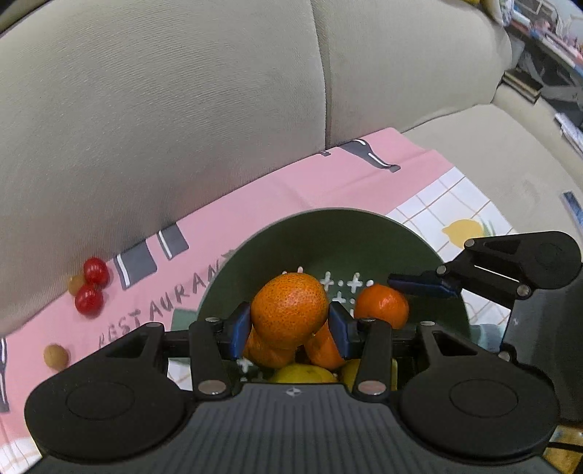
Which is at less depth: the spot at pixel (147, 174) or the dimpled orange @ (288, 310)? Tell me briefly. The dimpled orange @ (288, 310), it seems.
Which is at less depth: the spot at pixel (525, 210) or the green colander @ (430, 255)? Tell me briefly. The green colander @ (430, 255), it seems.
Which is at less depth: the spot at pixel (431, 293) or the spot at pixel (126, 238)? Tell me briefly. The spot at pixel (431, 293), it seems.
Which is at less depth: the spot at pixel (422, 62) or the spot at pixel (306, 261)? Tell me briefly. The spot at pixel (306, 261), it seems.
